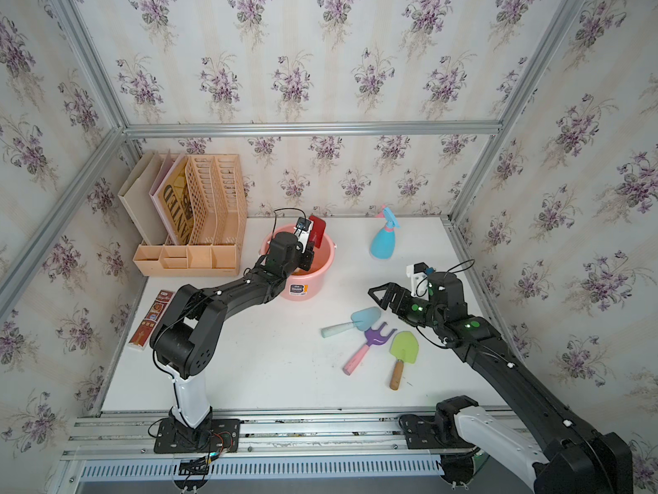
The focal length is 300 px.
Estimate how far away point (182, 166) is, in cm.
99.7
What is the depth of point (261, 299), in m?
0.665
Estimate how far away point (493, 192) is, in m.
1.060
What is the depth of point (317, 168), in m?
1.115
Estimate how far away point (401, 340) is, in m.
0.906
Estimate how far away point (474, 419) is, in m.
0.607
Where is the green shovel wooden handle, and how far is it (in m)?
(404, 345), 0.889 m
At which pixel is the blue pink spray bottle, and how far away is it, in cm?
(383, 247), 110.0 cm
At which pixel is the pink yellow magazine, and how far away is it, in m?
(171, 193), 0.943 m
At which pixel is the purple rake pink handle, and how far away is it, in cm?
(372, 336), 91.0 cm
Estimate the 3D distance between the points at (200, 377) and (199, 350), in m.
0.104
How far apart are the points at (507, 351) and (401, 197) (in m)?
0.786
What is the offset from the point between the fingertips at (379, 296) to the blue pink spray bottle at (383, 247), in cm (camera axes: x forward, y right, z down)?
28.9, 8.8, -13.0
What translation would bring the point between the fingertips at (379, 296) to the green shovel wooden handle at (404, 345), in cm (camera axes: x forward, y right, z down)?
7.8, 9.2, 15.5
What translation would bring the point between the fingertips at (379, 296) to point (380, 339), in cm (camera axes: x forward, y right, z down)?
7.9, 2.2, 13.8
